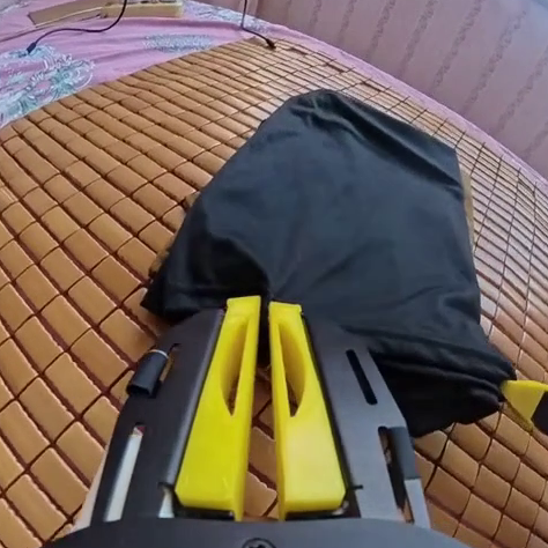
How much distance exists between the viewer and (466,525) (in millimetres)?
168

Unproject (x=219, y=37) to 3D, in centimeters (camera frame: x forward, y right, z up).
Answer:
(57.5, -11.1, 49.4)

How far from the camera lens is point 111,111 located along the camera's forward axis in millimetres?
360

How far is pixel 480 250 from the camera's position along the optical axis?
340 millimetres

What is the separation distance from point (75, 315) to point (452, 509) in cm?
31.1

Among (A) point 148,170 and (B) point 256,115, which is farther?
(B) point 256,115

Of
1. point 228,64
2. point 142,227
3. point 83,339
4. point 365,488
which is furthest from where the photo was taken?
point 228,64

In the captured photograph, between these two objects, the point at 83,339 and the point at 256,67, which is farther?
the point at 256,67

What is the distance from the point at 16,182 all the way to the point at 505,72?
4.341 feet

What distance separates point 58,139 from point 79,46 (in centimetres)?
36.6

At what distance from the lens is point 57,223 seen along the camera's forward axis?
251 mm

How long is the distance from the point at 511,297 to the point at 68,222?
1.489ft

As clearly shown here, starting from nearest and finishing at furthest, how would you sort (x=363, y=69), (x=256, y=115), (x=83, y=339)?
(x=83, y=339), (x=256, y=115), (x=363, y=69)

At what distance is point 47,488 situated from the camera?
14.2 centimetres

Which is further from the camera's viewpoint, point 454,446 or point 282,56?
point 282,56

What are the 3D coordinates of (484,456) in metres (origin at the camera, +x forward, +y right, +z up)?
(0.202, 0.171, -0.142)

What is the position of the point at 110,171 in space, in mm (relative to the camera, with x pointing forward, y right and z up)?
(297, -164, 105)

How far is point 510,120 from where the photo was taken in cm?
90.3

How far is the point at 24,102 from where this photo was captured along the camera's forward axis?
356 millimetres

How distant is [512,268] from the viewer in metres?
0.335

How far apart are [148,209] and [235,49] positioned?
0.456 metres

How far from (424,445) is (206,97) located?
46.8 cm

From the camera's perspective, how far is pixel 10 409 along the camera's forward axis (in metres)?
0.162
